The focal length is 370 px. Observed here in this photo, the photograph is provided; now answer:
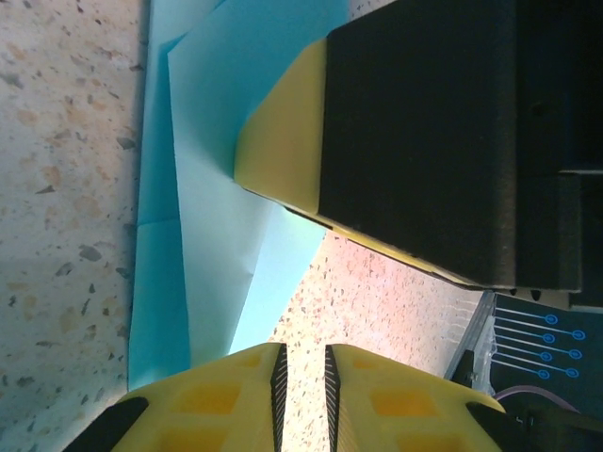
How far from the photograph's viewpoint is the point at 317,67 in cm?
7.1

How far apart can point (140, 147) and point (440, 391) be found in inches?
3.30

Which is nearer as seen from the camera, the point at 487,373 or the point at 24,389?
the point at 24,389

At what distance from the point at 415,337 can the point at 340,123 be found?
260mm

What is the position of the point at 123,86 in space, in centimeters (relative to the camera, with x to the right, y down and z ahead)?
(-4.1, -3.2, 8.3)

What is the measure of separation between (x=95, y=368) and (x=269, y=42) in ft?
0.35

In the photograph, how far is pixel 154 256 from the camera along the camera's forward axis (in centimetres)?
9.4

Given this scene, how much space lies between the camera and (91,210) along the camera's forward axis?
0.264 feet

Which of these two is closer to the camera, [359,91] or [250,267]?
[359,91]

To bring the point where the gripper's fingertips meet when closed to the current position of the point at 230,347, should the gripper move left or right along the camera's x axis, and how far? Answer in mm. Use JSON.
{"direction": "left", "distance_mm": 25}

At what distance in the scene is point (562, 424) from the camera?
332 mm

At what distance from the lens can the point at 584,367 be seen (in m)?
0.59

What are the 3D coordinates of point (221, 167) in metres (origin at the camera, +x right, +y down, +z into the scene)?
(-0.024, -0.017, 0.109)

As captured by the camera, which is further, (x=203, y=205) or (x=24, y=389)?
(x=203, y=205)

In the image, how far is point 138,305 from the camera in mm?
92

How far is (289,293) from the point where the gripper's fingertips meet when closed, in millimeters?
53

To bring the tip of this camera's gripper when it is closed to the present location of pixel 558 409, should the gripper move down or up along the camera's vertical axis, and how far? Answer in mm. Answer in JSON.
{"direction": "down", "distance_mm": 140}

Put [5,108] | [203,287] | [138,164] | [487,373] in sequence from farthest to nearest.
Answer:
[487,373] > [203,287] > [138,164] > [5,108]

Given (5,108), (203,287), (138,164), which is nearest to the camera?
(5,108)

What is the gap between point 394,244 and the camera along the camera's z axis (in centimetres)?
6.4

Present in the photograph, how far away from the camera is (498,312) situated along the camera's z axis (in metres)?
0.65

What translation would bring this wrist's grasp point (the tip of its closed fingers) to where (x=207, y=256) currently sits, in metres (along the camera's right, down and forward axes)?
(-0.029, -0.025, 0.015)

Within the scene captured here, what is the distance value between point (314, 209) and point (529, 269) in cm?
3.8

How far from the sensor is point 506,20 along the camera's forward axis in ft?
0.20

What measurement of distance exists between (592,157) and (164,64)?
0.09 metres

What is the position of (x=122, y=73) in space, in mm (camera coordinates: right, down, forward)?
(-41, -35, 83)

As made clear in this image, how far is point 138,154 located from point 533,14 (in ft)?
0.29
